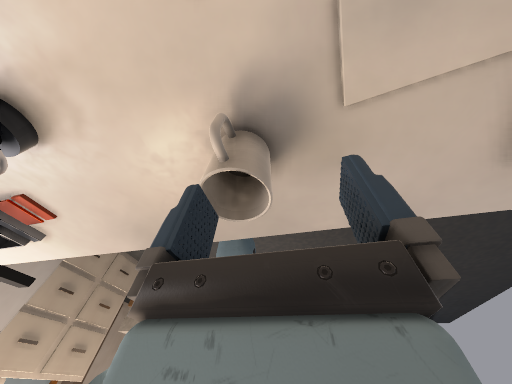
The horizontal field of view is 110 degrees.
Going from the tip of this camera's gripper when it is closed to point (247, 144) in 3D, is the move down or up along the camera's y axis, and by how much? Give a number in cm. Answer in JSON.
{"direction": "up", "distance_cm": 5.7}

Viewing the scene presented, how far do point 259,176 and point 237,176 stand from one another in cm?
11.7

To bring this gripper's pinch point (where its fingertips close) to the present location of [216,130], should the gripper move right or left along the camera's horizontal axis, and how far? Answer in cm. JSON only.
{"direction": "left", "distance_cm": 4.8}

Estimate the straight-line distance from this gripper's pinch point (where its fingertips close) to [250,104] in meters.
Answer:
0.15

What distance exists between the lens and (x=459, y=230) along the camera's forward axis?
1.52m

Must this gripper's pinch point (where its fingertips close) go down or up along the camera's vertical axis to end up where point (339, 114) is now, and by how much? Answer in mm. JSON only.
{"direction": "up", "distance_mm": 99}

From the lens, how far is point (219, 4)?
0.17 m

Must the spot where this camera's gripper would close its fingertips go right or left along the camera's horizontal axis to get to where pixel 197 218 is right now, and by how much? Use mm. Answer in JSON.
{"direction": "left", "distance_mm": 48}

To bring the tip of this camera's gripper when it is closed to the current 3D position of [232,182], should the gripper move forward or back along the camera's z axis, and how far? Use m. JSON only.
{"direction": "forward", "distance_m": 0.152}

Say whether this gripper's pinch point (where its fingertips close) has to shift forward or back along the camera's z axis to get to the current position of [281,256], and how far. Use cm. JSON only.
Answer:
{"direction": "back", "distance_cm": 6.7}

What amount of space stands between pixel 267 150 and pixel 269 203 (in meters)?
0.08

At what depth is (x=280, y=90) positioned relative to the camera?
21.6cm

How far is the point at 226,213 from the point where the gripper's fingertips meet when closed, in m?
0.12

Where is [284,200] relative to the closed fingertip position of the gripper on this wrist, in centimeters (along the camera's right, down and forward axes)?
(4.3, 1.6, 20.9)

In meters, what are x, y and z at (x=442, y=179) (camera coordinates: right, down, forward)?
(0.301, -0.020, 0.292)

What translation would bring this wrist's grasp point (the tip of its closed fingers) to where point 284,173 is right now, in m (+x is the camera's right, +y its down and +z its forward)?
(0.037, -0.030, 0.167)

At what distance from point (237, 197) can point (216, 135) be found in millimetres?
110

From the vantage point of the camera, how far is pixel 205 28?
0.596ft

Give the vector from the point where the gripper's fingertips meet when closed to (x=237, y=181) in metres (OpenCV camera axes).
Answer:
(-0.040, -0.016, 0.157)

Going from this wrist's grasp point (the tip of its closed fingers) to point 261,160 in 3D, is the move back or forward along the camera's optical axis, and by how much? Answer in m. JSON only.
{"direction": "forward", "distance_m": 0.080}
